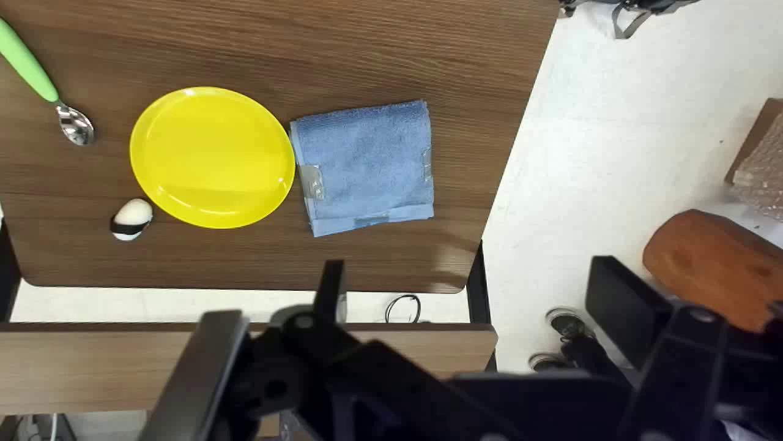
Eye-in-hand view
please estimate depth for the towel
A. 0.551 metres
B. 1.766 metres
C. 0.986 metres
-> A
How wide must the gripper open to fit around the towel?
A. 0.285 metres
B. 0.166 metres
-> B
